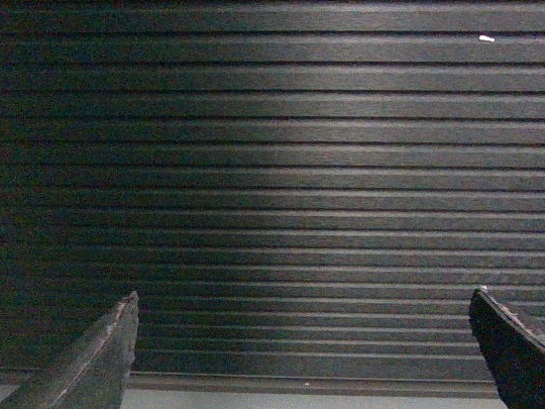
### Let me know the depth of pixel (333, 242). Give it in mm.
412 millimeters

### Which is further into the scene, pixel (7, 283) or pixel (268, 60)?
Pixel (7, 283)

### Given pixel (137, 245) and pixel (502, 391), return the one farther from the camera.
Pixel (137, 245)

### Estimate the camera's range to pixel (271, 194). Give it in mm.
386 millimeters

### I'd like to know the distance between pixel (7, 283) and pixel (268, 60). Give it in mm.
362 millimeters

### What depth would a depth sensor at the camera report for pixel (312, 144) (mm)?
366 millimeters

